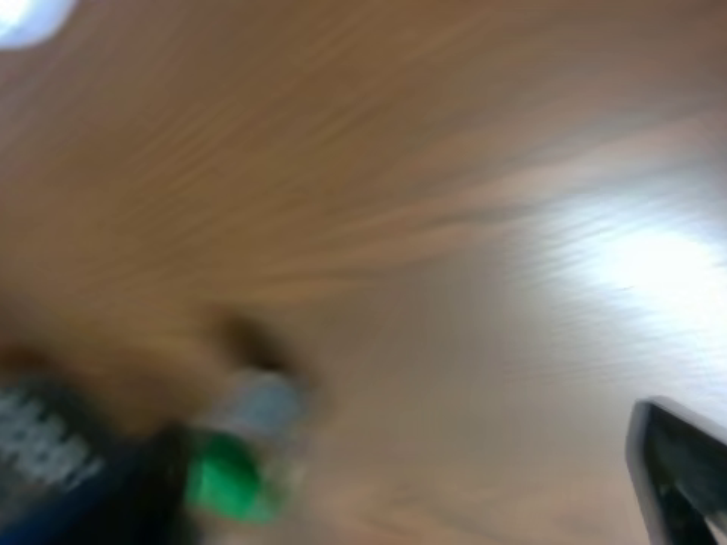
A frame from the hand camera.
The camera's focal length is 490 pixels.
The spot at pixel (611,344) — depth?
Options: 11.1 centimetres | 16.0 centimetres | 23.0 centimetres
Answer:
23.0 centimetres
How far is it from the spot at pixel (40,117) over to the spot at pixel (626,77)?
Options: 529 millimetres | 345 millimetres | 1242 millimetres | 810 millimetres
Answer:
345 millimetres
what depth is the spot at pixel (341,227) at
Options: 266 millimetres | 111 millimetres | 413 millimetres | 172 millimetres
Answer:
266 millimetres
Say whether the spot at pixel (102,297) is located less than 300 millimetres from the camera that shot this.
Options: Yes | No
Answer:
No
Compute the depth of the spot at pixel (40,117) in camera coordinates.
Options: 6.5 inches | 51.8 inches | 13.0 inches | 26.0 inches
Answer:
13.0 inches
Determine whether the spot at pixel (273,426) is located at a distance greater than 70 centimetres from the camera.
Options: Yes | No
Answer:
No
